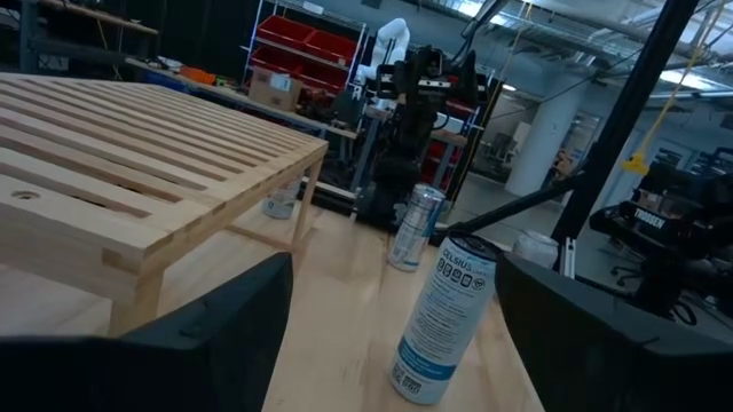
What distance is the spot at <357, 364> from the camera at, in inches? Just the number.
14.6
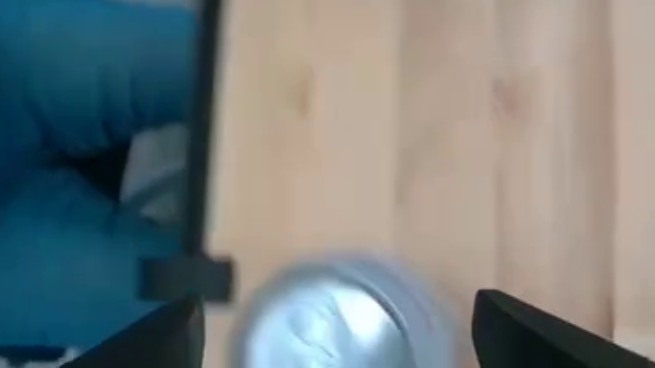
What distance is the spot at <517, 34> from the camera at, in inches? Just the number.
10.4
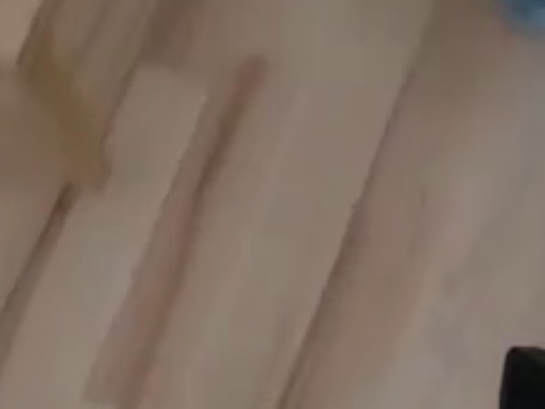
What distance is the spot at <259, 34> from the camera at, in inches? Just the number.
17.0
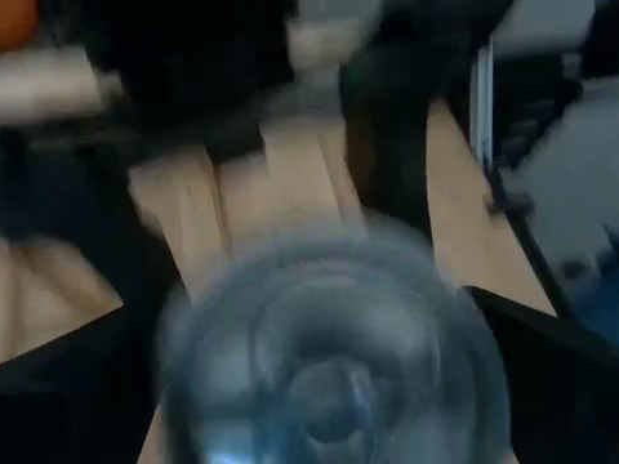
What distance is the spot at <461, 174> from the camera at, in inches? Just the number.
21.6
